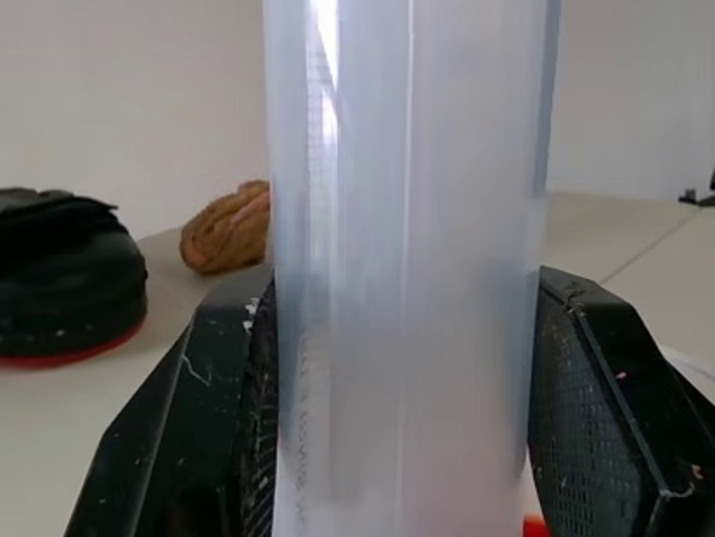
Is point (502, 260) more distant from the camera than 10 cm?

No.

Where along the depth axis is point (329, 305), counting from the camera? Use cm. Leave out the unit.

8.6

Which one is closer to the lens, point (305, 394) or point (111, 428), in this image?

point (111, 428)

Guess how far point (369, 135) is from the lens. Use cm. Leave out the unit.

7.9

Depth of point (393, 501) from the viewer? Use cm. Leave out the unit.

8.9

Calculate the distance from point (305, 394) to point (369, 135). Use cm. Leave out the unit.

3.5

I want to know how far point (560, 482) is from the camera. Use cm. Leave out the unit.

8.2

